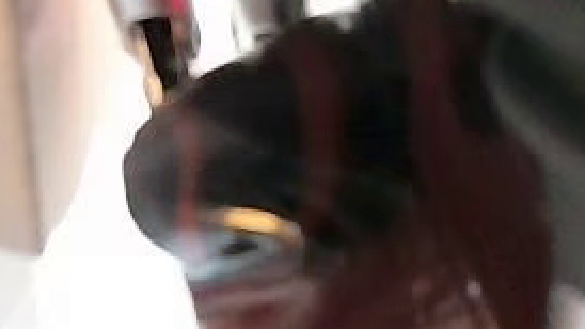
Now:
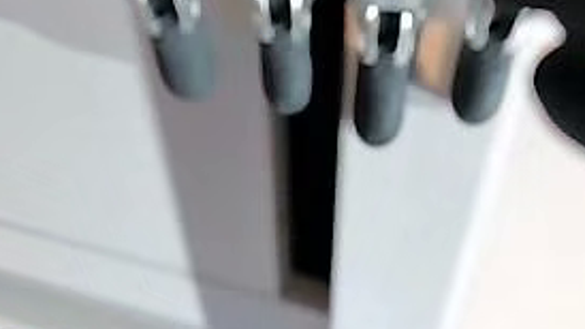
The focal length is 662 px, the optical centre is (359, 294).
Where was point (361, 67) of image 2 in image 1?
moved
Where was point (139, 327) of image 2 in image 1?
out of view
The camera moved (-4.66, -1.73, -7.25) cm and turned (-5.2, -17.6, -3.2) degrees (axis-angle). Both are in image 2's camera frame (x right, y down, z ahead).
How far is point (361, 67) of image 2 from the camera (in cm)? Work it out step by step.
Same point in image 1: it moved, so can't triangulate
Depth ≈ 14.7 cm
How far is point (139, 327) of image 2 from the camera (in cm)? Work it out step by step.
Same point in image 1: out of view, so can't triangulate
Depth ≈ 32.7 cm
